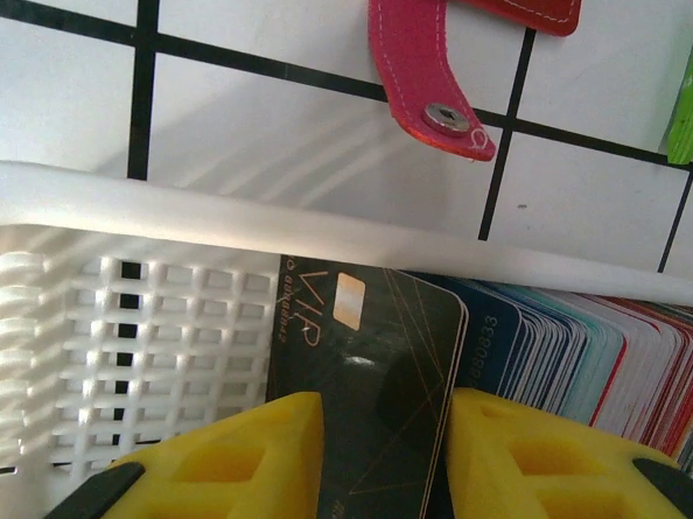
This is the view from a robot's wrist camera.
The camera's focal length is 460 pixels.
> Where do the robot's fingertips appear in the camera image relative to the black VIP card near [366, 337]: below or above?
below
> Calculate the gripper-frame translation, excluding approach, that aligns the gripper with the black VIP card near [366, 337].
left 0.003 m, up 0.014 m
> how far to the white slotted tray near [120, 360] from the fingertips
0.066 m
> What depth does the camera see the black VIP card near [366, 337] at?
0.093 m
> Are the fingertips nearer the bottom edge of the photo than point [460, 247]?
yes
